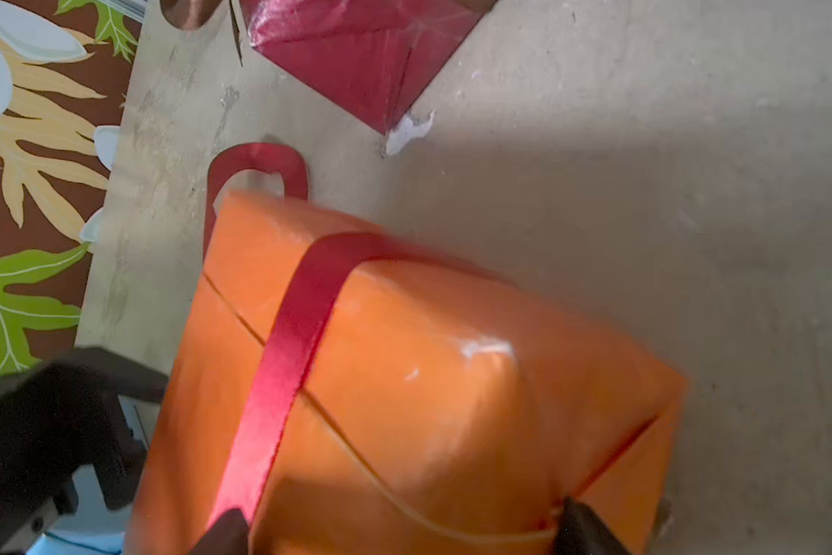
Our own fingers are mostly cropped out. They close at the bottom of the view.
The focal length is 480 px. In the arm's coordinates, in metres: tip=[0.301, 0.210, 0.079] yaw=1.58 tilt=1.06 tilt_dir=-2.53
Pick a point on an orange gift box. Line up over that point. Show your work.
Orange gift box: pixel (477, 405)
Where the gripper would land: (403, 534)
Error right in the image ≈ 0.028 m
Error up in the image ≈ 0.021 m
Image right, in the arm's axes = (cos(yaw), sin(yaw)) = (cos(1.58), sin(1.58)) = (-0.009, 1.000)
Image up, in the arm's axes = (-sin(yaw), cos(yaw)) = (-1.000, -0.009)
Move = error right * image right + error up * image up = 0.028 * (-0.009, 1.000) + 0.021 * (-1.000, -0.009) = (-0.021, 0.028) m
Target = tip + move = (0.301, 0.210) + (-0.021, 0.028) = (0.280, 0.238) m
Distance to move = sqrt((-0.021)^2 + 0.028^2) = 0.035 m
Lined up to begin with (within 0.02 m)? 0.035 >= 0.02, so no
